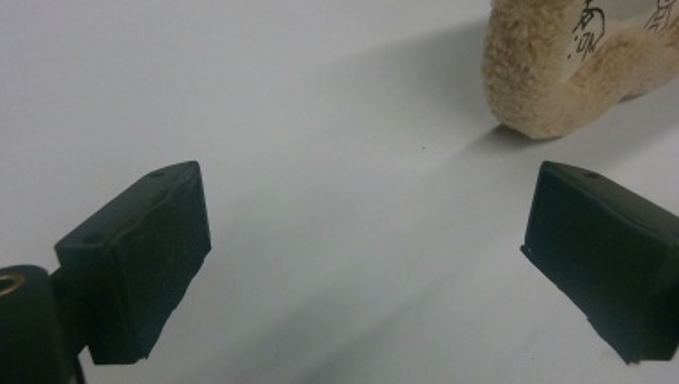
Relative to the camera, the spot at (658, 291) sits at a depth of 63 millimetres.
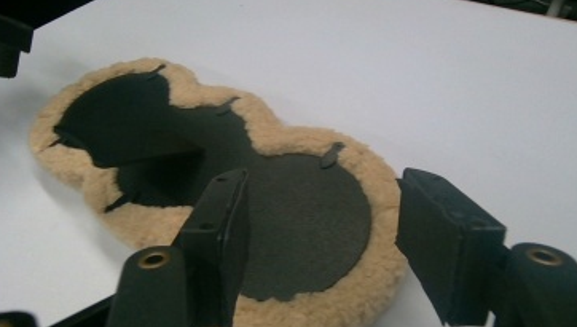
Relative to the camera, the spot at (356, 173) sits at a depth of 194 millimetres.
